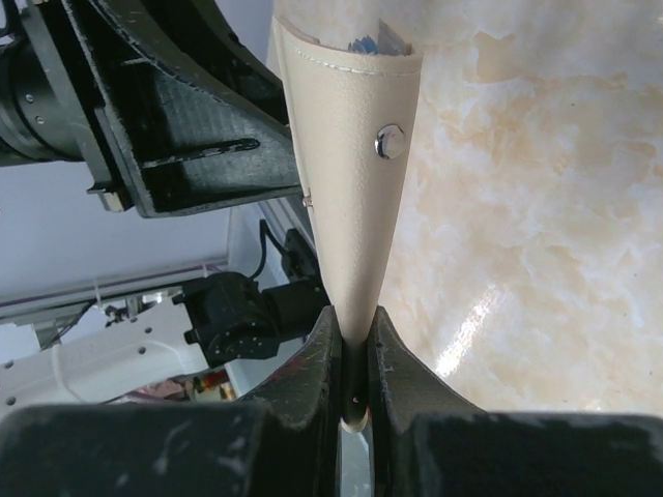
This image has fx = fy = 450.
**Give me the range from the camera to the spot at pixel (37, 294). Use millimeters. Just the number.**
731

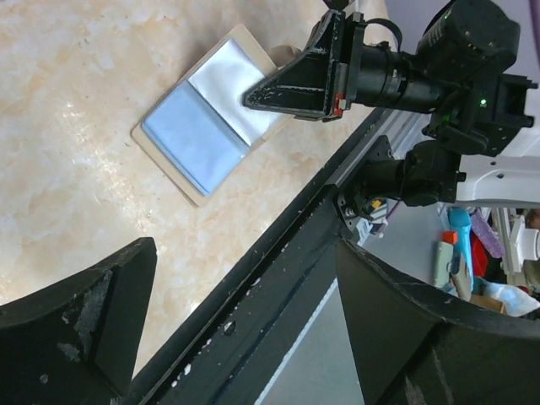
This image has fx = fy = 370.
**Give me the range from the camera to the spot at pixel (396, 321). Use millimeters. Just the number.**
92

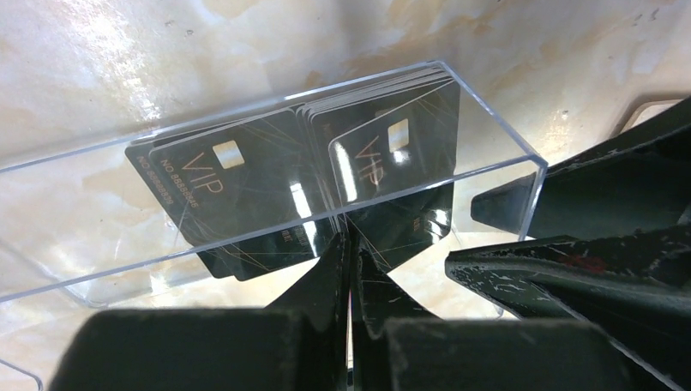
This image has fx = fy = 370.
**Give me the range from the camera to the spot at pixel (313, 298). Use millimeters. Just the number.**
84

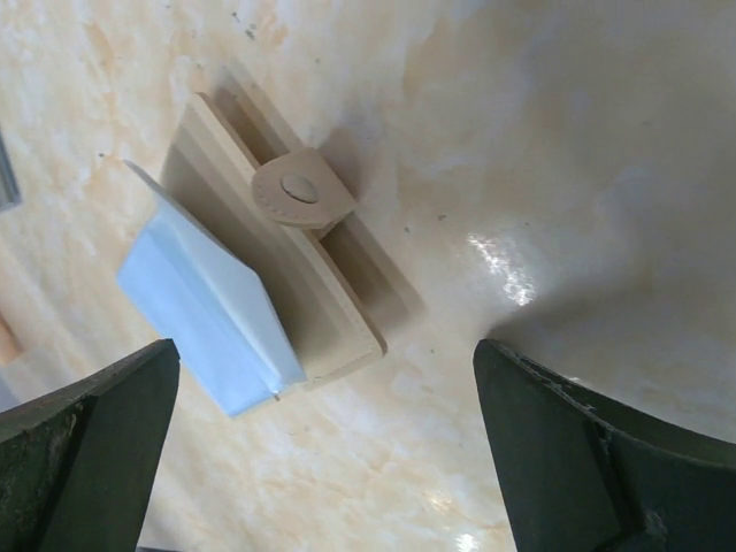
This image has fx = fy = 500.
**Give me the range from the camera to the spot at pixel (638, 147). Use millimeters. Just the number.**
106

